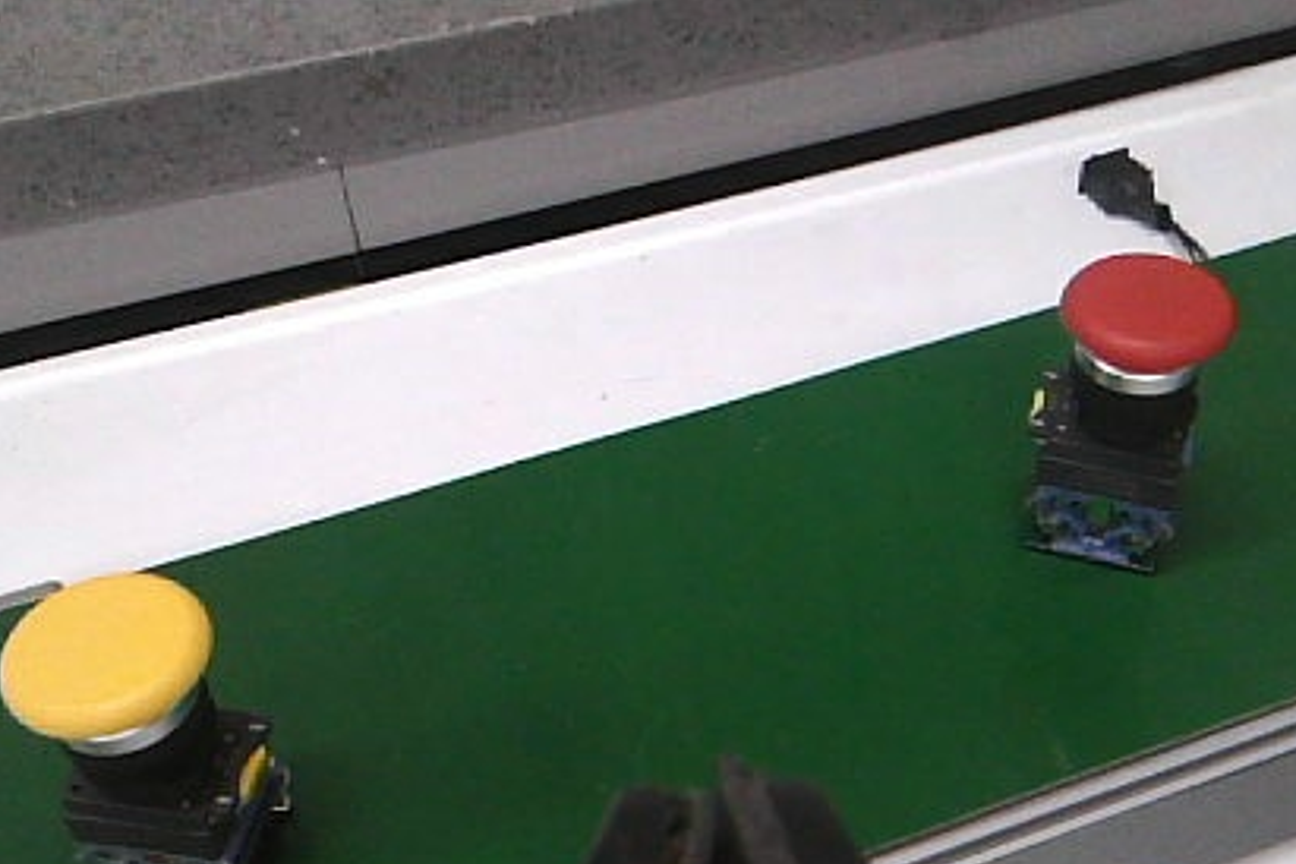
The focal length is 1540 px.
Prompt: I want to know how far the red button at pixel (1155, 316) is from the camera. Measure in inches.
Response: 13.7 in.

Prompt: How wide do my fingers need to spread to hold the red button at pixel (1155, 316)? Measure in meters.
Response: 0.037 m.

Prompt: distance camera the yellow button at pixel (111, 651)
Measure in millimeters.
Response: 294 mm.

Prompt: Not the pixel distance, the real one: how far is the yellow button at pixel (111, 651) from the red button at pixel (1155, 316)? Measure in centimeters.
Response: 23.1 cm.

